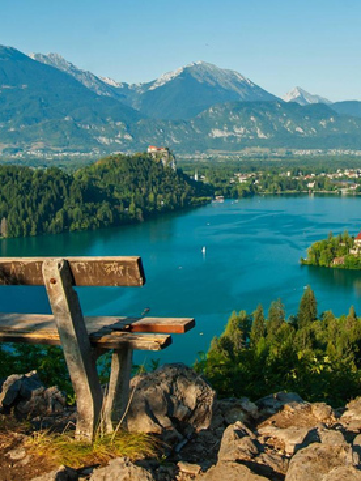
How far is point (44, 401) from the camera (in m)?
4.438
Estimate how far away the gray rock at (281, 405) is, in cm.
494.5
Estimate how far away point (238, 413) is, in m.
4.562
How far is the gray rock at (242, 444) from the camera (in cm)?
334.4
